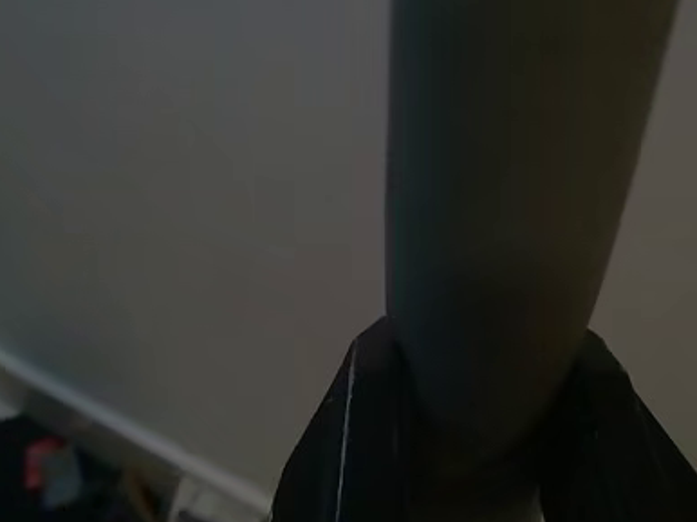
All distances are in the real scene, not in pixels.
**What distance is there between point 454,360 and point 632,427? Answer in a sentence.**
Point 454,360 and point 632,427 sit about 19mm from each other.

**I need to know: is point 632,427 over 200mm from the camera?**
no

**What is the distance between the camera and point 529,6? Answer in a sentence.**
Looking through the camera, point 529,6 is about 55mm away.

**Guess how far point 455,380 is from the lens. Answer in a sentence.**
From the viewpoint of this photo, point 455,380 is 79mm away.

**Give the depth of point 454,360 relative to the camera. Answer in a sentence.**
Looking through the camera, point 454,360 is about 78mm away.

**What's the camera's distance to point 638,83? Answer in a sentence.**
Measured from the camera, point 638,83 is 59mm away.

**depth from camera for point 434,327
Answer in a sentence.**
The scene depth at point 434,327 is 76mm.

